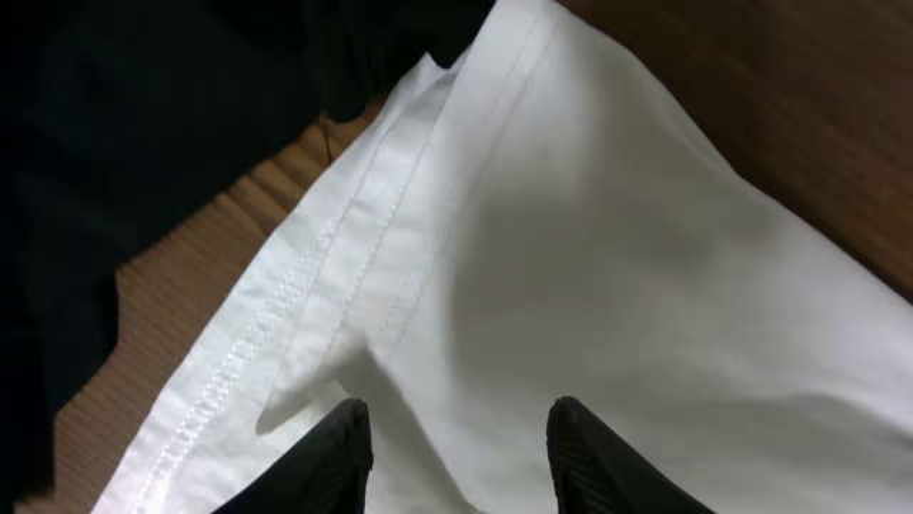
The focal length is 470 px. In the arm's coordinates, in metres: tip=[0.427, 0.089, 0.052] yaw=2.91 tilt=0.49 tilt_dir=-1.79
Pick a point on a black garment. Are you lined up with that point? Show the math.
Black garment: at (163, 90)
Spot straight below the gripper: (456, 363)
Offset right in the picture ≈ -0.092 m
Offset up in the picture ≈ 0.085 m
Picture right, in the arm's axes = (cos(yaw), sin(yaw)) = (cos(2.91), sin(2.91)) = (-0.973, 0.230)
Picture up, in the arm's axes = (-sin(yaw), cos(yaw)) = (-0.230, -0.973)
Move = offset right × picture right + offset up × picture up = -0.092 × (-0.973, 0.230) + 0.085 × (-0.230, -0.973) = (0.070, -0.104) m
Target = tip + move = (0.427, 0.089) + (0.070, -0.104) = (0.497, -0.015) m
Length of the move = √(0.070² + (-0.104)²) = 0.125 m
Lined up (within 0.02 m)? 0.125 ≥ 0.02, so no
